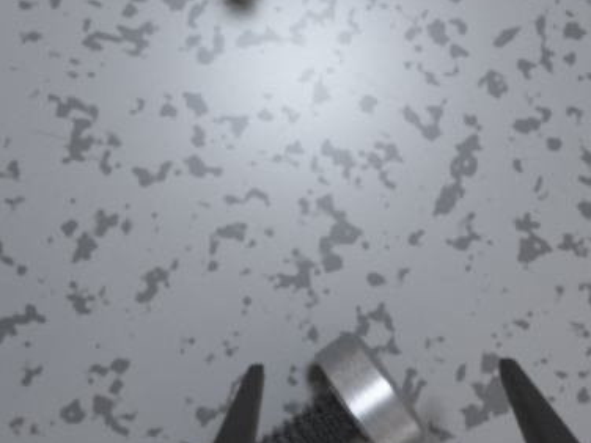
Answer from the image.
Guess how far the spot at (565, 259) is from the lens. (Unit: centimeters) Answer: ~23.9 cm
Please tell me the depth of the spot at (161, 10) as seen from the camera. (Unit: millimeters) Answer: ~236 mm
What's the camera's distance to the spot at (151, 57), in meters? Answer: ~0.236 m
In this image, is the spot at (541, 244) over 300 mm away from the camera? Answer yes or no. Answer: no
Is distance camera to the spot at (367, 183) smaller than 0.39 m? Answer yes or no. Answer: yes
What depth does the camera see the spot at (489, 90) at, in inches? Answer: ~9.5 in
